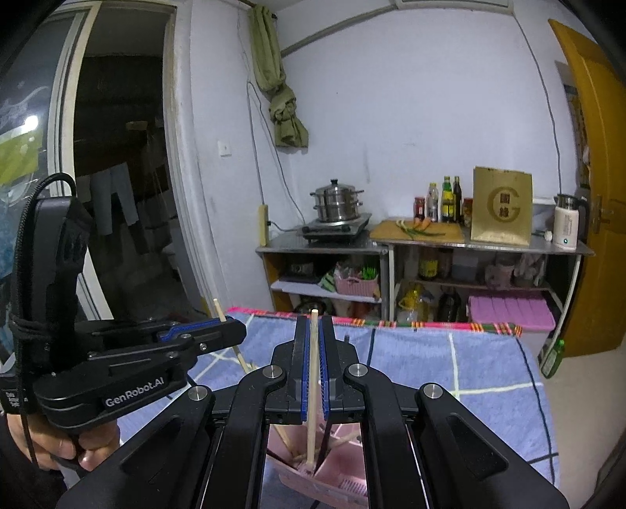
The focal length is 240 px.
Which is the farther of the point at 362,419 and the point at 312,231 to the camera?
the point at 312,231

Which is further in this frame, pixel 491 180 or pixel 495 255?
pixel 495 255

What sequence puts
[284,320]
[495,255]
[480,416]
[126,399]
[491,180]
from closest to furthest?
[126,399], [480,416], [284,320], [491,180], [495,255]

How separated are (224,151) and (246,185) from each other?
0.779 feet

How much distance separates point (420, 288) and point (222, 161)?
4.439 ft

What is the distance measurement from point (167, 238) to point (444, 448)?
3402 millimetres

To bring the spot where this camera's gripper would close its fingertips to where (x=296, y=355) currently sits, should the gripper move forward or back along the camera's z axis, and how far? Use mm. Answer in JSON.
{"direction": "back", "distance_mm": 40}

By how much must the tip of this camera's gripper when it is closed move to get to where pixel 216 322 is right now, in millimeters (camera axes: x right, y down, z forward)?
(-68, 6, 28)

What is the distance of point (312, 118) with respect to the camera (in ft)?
4.640

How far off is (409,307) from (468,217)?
61.2 cm

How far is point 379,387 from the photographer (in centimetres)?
6.9

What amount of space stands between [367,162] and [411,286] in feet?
2.653

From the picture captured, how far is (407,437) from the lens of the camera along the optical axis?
47 mm

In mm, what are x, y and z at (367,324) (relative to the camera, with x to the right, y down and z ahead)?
(123, 134, 506)

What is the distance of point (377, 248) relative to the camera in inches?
41.58

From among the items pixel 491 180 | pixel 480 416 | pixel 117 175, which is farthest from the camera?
pixel 117 175

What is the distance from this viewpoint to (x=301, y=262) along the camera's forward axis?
1.440m

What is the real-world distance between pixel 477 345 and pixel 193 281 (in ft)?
6.251

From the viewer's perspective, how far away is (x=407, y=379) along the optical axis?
0.359 metres

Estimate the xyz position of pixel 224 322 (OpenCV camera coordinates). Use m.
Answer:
(-0.061, 0.042, 0.158)

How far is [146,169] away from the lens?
2319 mm

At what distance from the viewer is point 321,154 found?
148.7 centimetres

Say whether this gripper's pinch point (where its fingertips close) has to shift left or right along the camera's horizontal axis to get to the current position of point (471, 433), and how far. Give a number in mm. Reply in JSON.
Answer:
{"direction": "right", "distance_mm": 45}

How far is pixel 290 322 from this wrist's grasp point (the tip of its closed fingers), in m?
0.449

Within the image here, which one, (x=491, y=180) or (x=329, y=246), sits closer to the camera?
(x=491, y=180)

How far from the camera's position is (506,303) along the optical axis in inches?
38.97

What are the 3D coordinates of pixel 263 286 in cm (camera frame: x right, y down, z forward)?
(-29.0, 14.2, 145.9)
